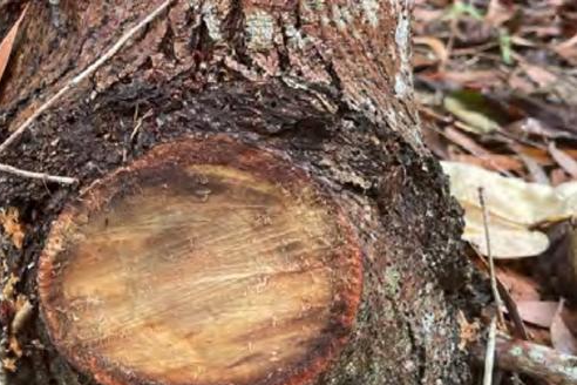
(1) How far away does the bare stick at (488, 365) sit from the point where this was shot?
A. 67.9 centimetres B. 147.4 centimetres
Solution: A
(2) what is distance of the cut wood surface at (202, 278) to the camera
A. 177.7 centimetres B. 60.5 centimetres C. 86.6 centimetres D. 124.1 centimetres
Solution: B
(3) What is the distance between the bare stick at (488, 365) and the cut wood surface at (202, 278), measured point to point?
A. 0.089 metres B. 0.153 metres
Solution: B
